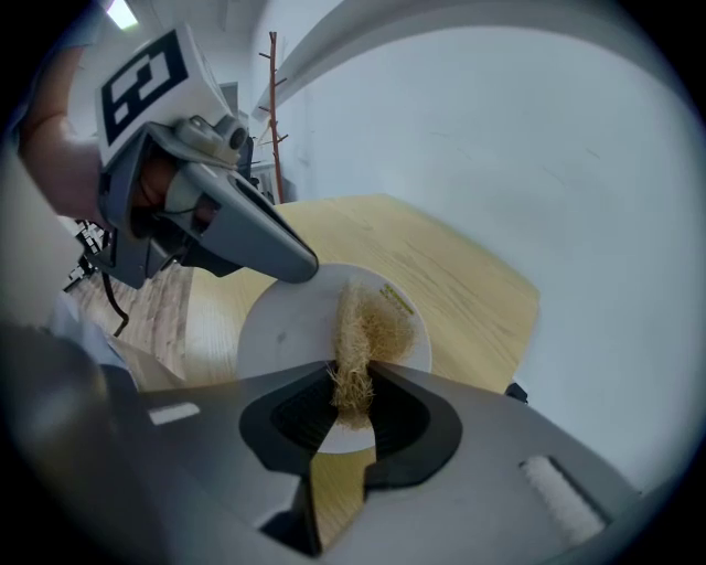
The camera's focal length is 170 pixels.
Q1. The spot at pixel (493,177) is how far from the camera in centimetres?
A1. 27.6

Q2. Need depth of the spot at pixel (309,179) from the camera. In centimetres, please.
A2. 113.3

Q3. What's the spatial distance between the spot at pixel (438,345) and the spot at pixel (469,298) in centimetres?
A3. 11.0

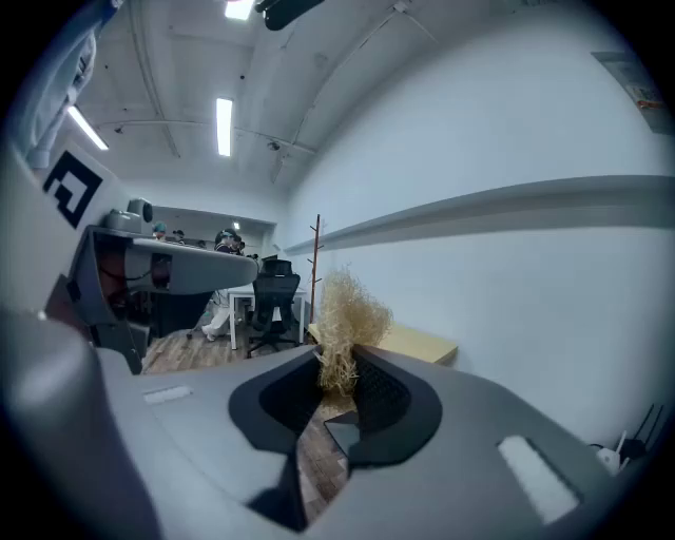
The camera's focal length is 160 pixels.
Q4. The spot at pixel (289,251) is how far from the camera in centimetres?
A4. 343.3

Q5. Need depth of the spot at pixel (351,402) from the camera. In centimetres, please.
A5. 9.2

Q6. What's the spatial distance between the spot at pixel (385,159) and the spot at pixel (286,130) in centimetres?
A6. 197.3

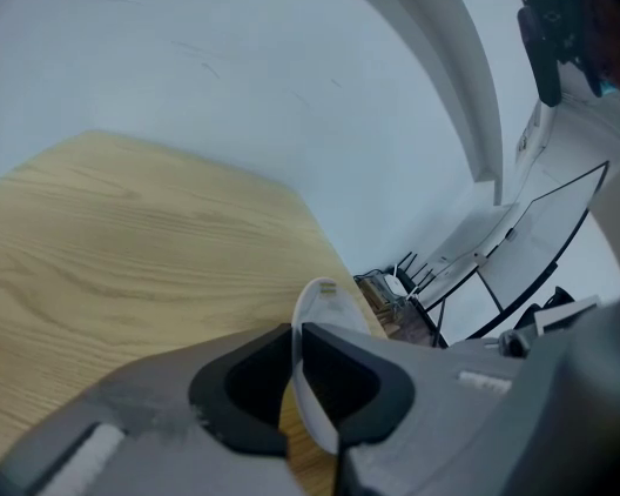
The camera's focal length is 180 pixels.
Q7. The spot at pixel (204,300) is how far from the camera in centimetres?
A7. 14.5

Q8. Need depth of the spot at pixel (316,238) from the camera. In centimetres, please.
A8. 35.3

Q9. What's the spatial distance between the spot at pixel (383,299) and the spot at pixel (195,249) in centimetres?
A9. 103.0

